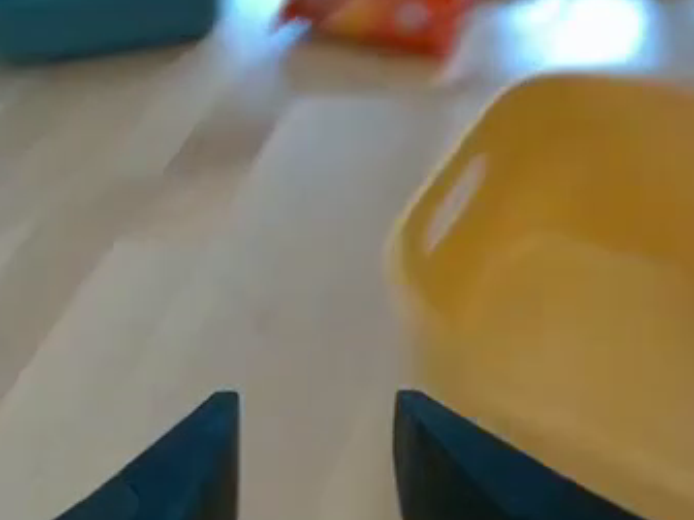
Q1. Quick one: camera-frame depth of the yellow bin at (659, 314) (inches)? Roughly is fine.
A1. 11 in

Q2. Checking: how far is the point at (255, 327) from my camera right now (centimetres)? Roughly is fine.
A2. 29 cm

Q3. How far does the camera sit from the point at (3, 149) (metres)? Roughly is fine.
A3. 0.39 m

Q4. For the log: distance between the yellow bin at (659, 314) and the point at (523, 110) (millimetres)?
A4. 99 mm

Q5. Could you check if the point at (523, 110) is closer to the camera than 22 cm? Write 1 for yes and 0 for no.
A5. 0

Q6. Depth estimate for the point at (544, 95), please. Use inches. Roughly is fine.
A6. 11 in

